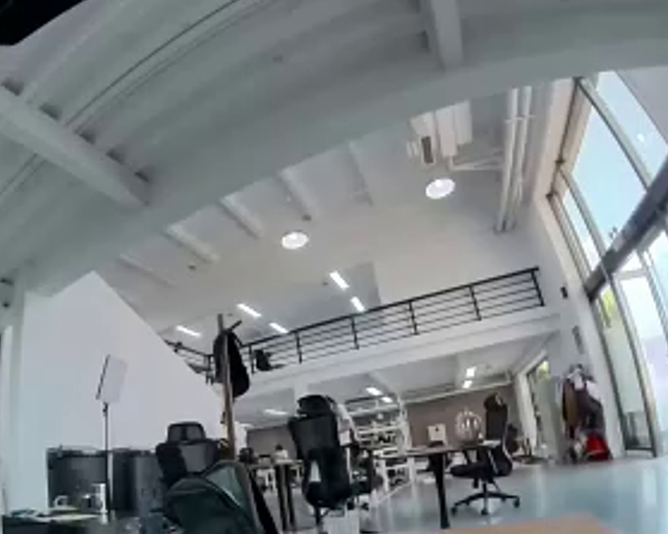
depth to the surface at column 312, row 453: 2.4m.
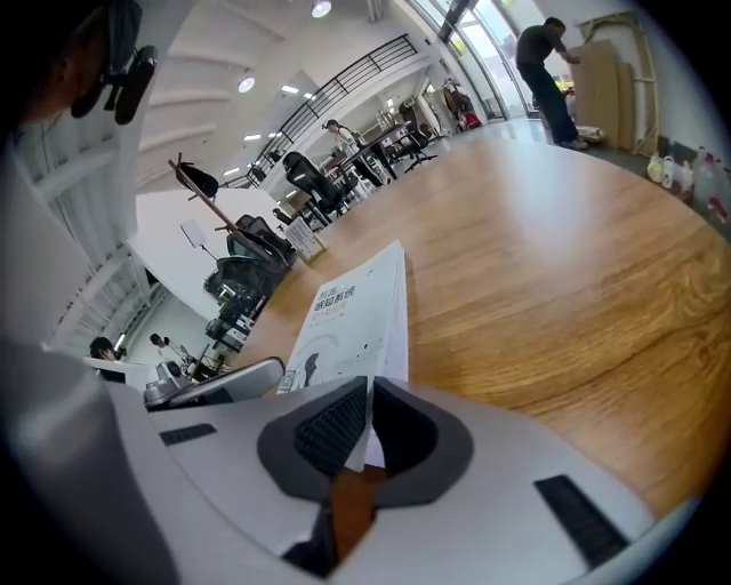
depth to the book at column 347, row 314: 0.2m.
